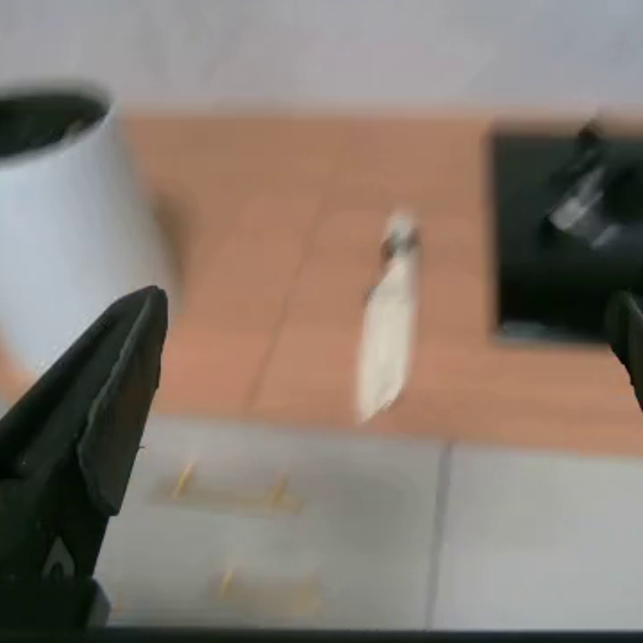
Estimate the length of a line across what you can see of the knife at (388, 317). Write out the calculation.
Physical span ≈ 4.7 cm
Endpoints: (363, 314), (416, 322)
Span in pixels = √((416 - 363)² + (322 - 314)²) = 54 px
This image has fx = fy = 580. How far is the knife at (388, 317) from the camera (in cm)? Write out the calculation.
Distance = focal length · physical span / span in pixels = 580 · 4.7 / 54 = 50.5 cm
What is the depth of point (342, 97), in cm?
89.8
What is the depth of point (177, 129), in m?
0.843
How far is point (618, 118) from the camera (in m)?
0.813
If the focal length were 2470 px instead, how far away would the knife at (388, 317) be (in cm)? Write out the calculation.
Distance = focal length · physical span / span in pixels = 2470 · 4.7 / 54 = 215.0 cm
